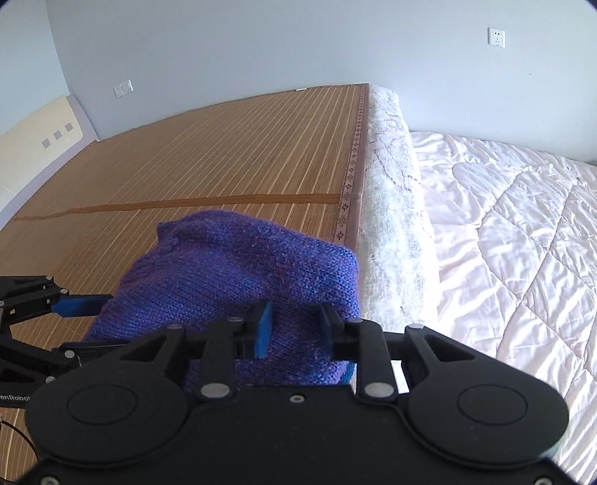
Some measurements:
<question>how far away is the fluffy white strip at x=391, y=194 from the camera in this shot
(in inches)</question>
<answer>The depth is 17.9 inches.</answer>
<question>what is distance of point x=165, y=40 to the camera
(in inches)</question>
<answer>Depth: 42.1 inches.</answer>
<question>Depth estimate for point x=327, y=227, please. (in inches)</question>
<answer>It's about 16.1 inches away.</answer>
